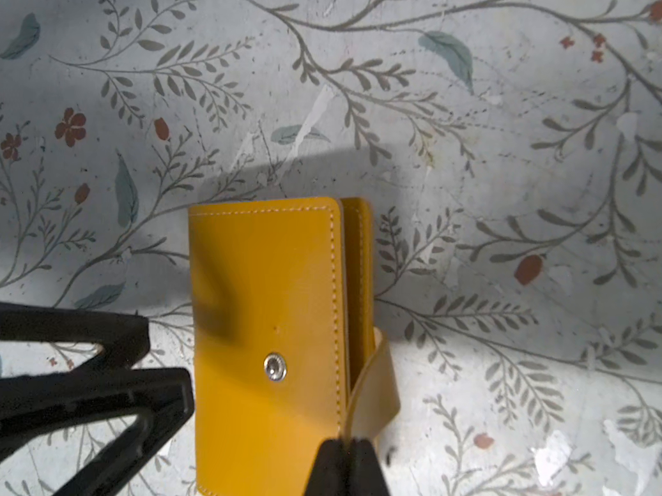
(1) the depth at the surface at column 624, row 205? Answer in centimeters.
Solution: 13.9 centimeters, roughly.
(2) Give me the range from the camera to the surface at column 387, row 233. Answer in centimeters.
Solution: Its depth is about 16.2 centimeters.
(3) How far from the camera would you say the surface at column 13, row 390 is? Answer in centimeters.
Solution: Estimated at 10.1 centimeters.
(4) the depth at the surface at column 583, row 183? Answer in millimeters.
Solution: 142 millimeters.
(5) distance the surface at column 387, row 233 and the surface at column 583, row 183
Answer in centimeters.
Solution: Somewhere around 7.0 centimeters.
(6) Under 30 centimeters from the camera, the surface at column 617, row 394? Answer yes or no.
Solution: Yes.
